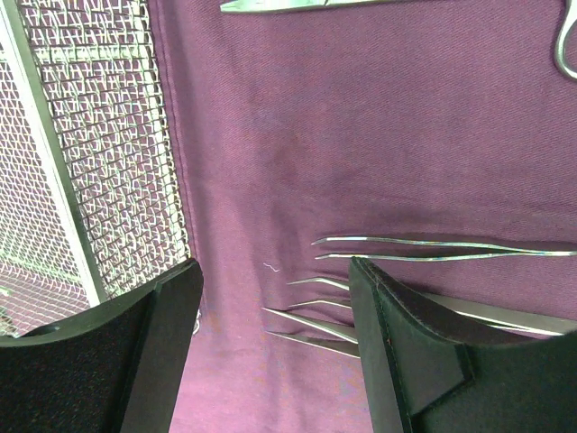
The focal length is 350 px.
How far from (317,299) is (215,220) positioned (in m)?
0.066

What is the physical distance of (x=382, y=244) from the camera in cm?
15.3

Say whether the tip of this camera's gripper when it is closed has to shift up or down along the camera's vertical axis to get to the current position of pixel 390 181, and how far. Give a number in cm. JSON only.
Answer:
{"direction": "up", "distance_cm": 3.4}

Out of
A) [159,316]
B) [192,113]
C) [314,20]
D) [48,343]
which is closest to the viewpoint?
[48,343]

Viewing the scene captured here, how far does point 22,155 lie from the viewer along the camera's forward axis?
9.01 inches

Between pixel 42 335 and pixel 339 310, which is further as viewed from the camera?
pixel 339 310

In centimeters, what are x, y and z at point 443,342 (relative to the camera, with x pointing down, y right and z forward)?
(2.1, 2.6, 6.1)

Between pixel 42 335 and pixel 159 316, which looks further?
pixel 159 316

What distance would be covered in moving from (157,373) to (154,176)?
0.378 feet

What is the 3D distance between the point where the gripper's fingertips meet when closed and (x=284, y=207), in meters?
0.029

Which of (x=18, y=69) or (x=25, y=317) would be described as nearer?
(x=18, y=69)

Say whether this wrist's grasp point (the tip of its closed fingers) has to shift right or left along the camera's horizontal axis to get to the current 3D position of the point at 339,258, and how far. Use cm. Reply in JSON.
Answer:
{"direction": "right", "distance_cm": 2.9}

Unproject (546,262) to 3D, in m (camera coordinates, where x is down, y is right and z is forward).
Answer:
(0.015, 0.095, 0.130)

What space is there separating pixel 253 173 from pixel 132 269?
0.068 m

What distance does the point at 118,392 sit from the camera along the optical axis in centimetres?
7.7

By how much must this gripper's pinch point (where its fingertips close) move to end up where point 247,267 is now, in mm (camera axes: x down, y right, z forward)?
(6, -16, 40)

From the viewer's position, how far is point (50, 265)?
0.271 m

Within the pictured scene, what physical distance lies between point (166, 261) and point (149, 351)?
89mm

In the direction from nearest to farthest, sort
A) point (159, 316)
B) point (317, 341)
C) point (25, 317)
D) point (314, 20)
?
point (159, 316)
point (314, 20)
point (317, 341)
point (25, 317)

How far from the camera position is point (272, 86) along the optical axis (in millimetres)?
142

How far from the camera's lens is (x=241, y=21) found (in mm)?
136

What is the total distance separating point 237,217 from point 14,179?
0.179m

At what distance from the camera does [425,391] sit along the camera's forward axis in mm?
68

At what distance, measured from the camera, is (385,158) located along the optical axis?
0.451ft

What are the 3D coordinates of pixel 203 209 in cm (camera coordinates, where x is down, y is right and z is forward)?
(-0.6, -4.6, 18.4)

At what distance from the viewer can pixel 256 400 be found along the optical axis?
0.239m

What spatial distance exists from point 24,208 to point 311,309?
0.221 metres
